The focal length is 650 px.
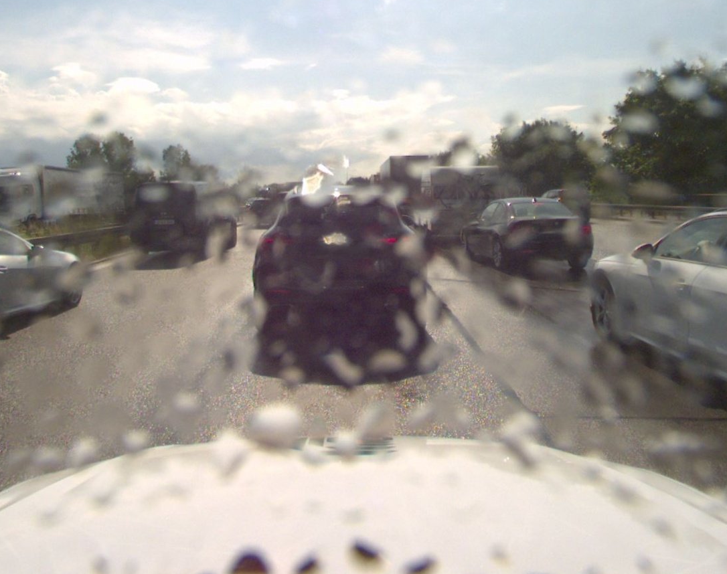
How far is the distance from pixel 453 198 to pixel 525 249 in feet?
25.5

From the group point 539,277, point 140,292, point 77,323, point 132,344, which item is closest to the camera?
point 132,344

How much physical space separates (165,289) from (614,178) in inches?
1680

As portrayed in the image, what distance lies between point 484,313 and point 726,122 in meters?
32.4

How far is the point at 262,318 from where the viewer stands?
674cm

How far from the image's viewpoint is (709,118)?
34912 millimetres

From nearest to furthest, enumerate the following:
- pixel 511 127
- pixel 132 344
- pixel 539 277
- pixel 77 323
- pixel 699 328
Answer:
pixel 699 328
pixel 132 344
pixel 77 323
pixel 539 277
pixel 511 127

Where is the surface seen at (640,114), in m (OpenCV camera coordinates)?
(16.04, -10.02, 37.62)

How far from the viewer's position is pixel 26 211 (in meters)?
35.6

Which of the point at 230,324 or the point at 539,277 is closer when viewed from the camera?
the point at 230,324

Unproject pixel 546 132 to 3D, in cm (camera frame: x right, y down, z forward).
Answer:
(1799, -1533, 6391)

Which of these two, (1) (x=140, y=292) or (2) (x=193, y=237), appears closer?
(1) (x=140, y=292)

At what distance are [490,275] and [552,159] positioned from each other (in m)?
49.3

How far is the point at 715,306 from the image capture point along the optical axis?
479 centimetres

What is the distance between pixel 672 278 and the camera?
17.7ft

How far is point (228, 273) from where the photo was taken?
13.1 metres

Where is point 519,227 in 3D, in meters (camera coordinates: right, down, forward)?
(2.91, -1.16, 12.44)

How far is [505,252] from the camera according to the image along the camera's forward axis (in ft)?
40.9

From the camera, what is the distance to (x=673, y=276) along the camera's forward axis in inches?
212

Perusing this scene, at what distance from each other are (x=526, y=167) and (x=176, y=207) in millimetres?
54176

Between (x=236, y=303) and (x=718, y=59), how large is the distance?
3712cm

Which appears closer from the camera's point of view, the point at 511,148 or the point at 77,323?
the point at 77,323

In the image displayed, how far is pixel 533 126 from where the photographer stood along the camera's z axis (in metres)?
63.3
